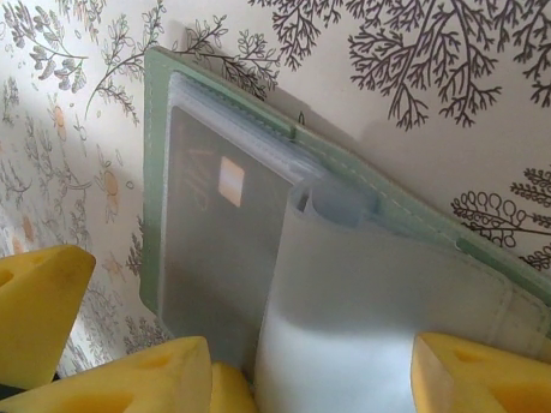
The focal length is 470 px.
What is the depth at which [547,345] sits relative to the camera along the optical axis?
77mm

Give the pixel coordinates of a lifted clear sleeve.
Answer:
(375,298)

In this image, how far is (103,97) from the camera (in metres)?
0.191

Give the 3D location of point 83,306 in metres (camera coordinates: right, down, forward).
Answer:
(-0.111, 0.058, 0.283)

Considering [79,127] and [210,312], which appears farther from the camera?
[79,127]

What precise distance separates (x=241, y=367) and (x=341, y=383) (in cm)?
4.3

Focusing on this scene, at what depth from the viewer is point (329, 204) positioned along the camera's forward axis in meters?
0.094

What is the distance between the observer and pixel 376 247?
90 millimetres

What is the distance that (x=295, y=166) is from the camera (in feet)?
0.327

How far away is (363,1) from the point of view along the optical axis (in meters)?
0.089

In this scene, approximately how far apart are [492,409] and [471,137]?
0.043 meters

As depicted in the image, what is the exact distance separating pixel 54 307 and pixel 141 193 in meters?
0.057

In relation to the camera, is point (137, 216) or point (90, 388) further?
point (137, 216)

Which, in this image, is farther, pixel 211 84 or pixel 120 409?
pixel 211 84

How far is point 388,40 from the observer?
87mm

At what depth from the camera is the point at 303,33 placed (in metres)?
0.103

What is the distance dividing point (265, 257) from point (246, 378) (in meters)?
0.044

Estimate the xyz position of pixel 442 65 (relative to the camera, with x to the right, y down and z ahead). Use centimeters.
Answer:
(3.0, -2.5, 8.0)
